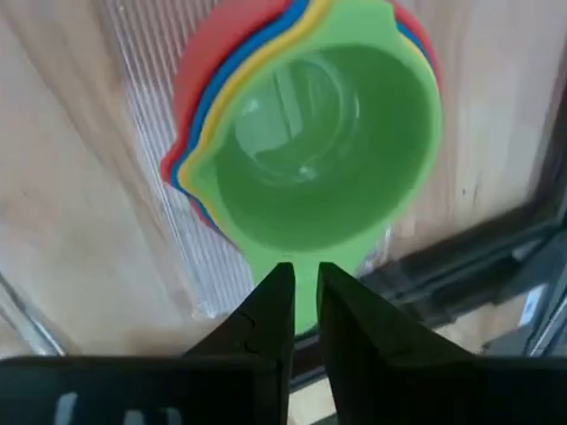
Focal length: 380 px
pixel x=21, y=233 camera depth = 16.6 centimeters
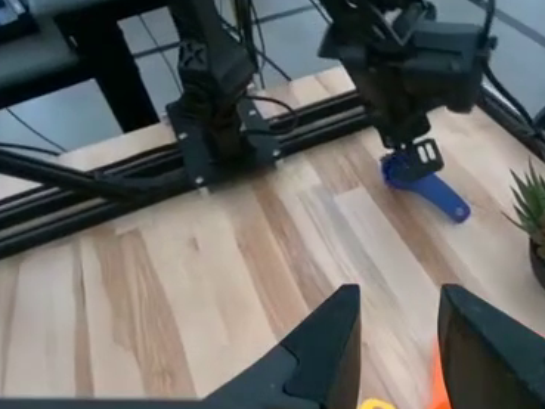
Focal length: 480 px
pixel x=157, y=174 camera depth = 71.8 centimeters
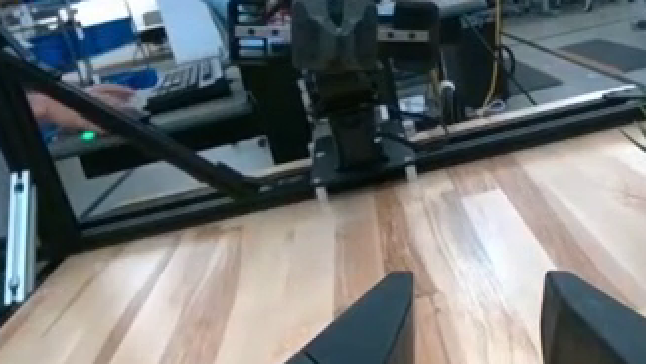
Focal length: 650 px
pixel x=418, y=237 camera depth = 59.4 centimeters
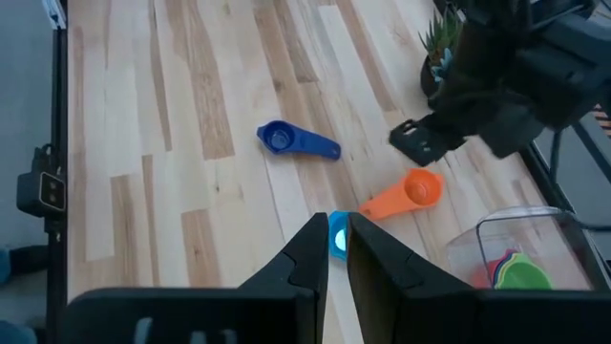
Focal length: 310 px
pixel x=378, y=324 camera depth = 7.6 centimeters
